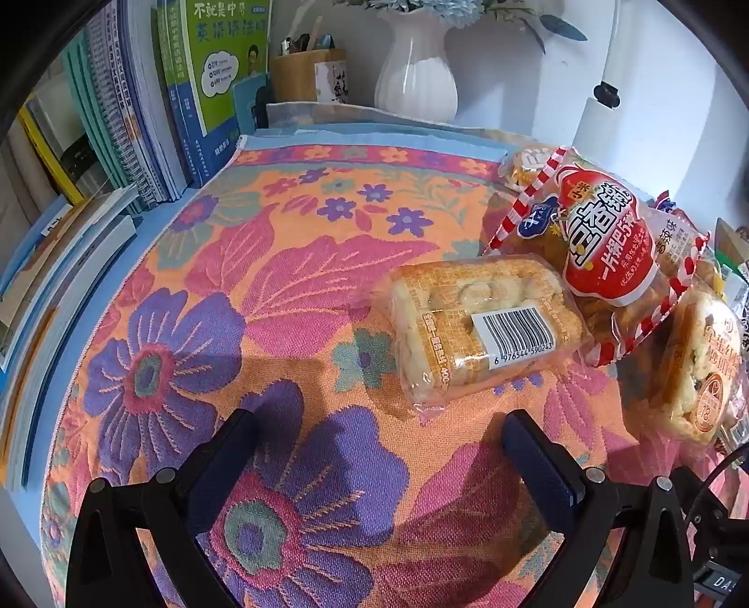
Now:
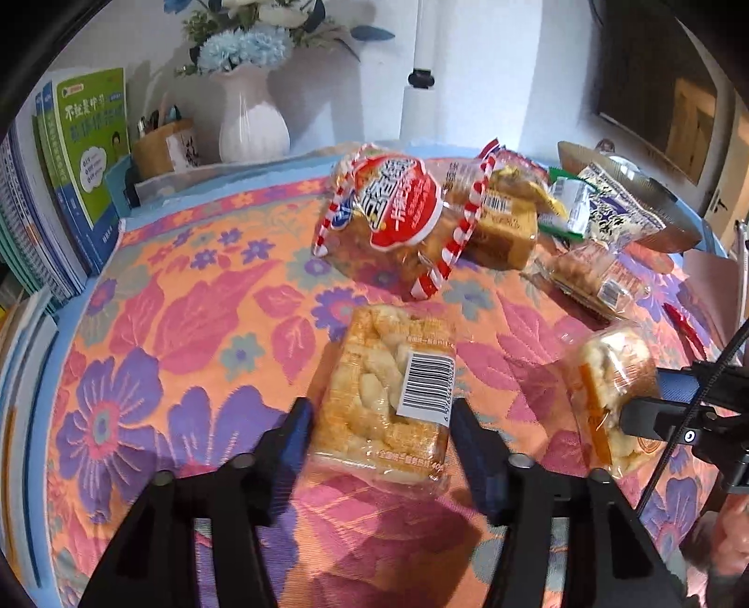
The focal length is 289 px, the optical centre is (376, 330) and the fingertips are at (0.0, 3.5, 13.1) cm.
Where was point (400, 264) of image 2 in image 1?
[588, 318]
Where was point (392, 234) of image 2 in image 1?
[596, 280]
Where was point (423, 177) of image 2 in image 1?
[641, 225]
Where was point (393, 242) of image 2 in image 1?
[593, 291]
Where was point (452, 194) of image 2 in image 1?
[661, 259]
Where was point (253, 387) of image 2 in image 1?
[369, 413]
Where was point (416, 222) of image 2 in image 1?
[627, 280]
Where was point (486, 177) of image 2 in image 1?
[698, 257]
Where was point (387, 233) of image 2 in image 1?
[591, 277]
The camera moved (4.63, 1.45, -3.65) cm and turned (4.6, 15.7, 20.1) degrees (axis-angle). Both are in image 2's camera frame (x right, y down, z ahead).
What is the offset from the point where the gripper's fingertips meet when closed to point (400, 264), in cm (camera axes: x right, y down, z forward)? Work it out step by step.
In image 1: (588, 318)
Lens distortion: too large to triangulate
Depth by eye ≈ 17.5 cm
Right of the camera = (x − centre x) × depth ÷ focal length = (400 − 376) × 17.5 ÷ 289 = 1.5 cm
Down from the camera = (y − centre y) × depth ÷ focal length = (264 − 330) × 17.5 ÷ 289 = -4.0 cm
Offset = (right, down, depth) − fingertips = (1.5, -4.0, 17.5) − (0.0, 3.5, 13.1) = (1.5, -7.5, 4.4) cm
Between the fingers? no
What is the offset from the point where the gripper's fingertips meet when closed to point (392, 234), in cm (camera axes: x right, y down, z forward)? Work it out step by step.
In image 1: (596, 280)
Lens distortion: too large to triangulate
Depth by eye ≈ 16.3 cm
Right of the camera ≈ 0.9 cm
Down from the camera ≈ -5.7 cm
Offset = (right, down, depth) − fingertips = (0.9, -5.7, 16.3) − (0.0, 3.5, 13.1) = (0.9, -9.2, 3.2) cm
Between the fingers? no
